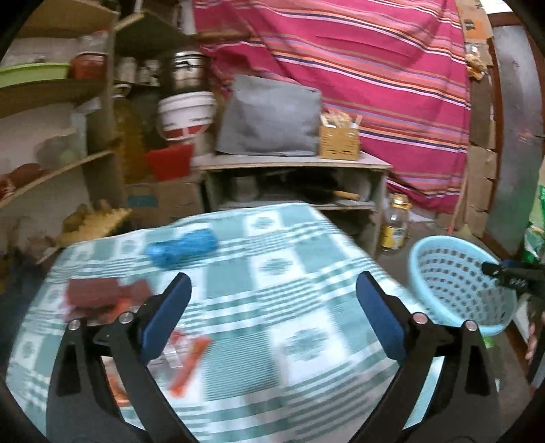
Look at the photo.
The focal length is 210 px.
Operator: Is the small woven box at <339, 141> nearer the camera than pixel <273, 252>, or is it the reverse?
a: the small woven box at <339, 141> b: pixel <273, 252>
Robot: b
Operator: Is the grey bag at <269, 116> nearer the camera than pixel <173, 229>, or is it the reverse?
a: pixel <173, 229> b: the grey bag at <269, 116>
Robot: a
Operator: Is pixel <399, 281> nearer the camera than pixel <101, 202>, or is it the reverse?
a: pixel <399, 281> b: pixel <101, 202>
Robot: b
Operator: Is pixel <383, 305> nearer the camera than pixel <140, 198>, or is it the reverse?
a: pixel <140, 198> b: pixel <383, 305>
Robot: b
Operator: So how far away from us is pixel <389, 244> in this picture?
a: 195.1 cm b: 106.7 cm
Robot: b
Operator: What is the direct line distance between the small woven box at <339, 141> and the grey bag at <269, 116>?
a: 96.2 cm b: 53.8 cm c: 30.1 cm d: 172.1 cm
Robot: c
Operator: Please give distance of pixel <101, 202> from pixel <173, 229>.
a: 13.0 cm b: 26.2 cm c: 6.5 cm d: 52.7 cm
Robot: d
